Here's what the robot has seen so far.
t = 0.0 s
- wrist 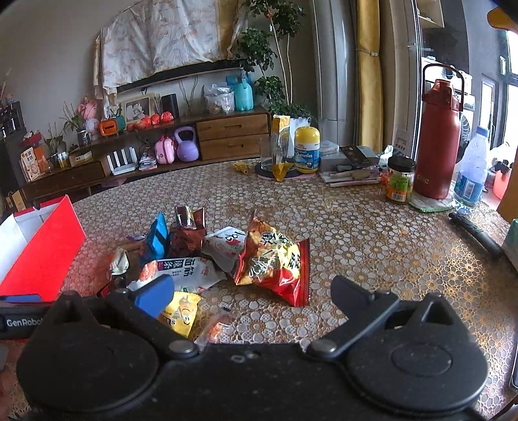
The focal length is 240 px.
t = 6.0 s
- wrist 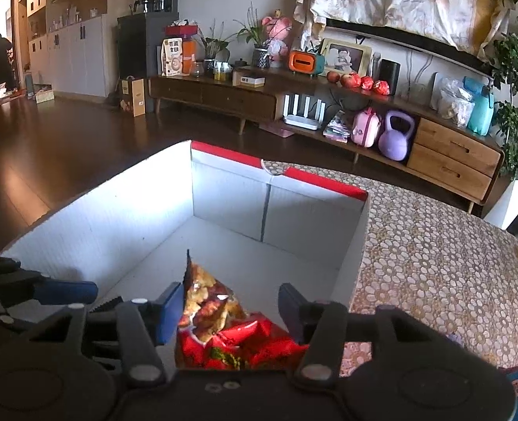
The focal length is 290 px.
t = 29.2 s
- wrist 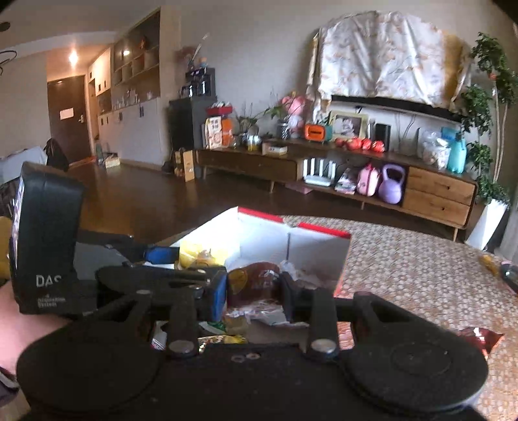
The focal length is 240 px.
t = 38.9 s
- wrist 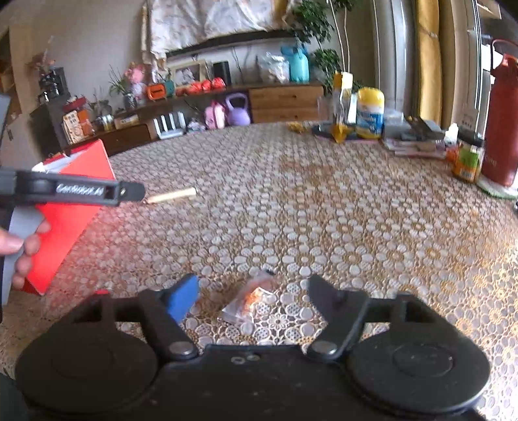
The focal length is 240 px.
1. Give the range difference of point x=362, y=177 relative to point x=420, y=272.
15.5 cm
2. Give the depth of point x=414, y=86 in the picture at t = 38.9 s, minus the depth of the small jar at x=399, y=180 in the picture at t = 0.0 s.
77.1 cm
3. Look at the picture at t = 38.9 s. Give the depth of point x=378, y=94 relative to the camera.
41.6 cm
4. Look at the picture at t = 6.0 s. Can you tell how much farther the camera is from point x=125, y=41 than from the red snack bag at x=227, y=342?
190.6 cm
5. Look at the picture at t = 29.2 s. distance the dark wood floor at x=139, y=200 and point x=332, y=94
195.0 cm
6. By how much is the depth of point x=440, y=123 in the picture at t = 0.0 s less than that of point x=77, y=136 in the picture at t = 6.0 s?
156.3 cm
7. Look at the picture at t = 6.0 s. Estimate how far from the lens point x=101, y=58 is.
227.6 cm
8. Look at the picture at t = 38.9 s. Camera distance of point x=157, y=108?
172.4 cm
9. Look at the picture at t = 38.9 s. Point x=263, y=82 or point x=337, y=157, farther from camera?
Point x=263, y=82
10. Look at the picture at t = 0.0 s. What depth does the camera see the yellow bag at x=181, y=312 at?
23.9 cm
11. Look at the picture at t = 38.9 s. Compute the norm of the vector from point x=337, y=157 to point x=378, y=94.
18.0 cm
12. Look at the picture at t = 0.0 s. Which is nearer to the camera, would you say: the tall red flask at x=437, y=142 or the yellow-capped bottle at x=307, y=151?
The tall red flask
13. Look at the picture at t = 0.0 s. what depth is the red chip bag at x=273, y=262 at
25.7 cm
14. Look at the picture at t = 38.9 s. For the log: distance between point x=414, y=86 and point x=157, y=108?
189.3 cm
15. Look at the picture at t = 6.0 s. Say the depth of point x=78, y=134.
193.5 cm
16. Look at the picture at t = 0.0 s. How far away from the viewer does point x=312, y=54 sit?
143.9 cm
